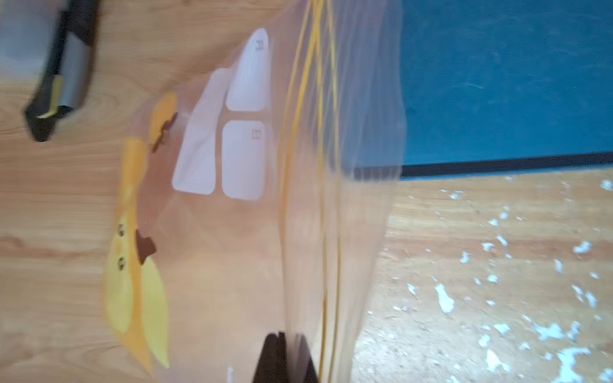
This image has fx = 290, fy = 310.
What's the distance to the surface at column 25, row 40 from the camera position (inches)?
7.9 in
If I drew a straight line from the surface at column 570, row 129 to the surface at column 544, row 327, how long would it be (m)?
0.132 m
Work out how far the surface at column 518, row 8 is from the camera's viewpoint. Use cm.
21.2 cm
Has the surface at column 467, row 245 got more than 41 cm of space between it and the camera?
no
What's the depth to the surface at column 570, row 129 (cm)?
21.2 cm
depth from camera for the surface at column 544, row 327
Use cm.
22.3 cm
